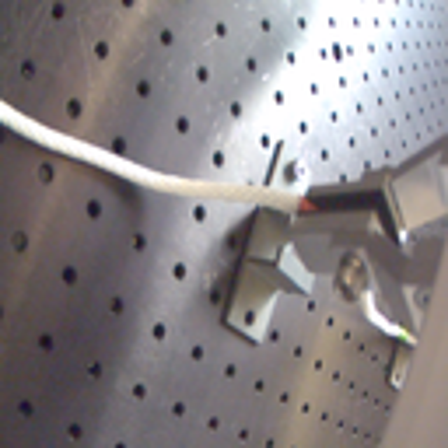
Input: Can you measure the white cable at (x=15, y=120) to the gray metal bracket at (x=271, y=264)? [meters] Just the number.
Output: 0.128
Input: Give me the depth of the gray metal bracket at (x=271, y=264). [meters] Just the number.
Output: 0.183
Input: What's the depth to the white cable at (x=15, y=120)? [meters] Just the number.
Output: 0.126
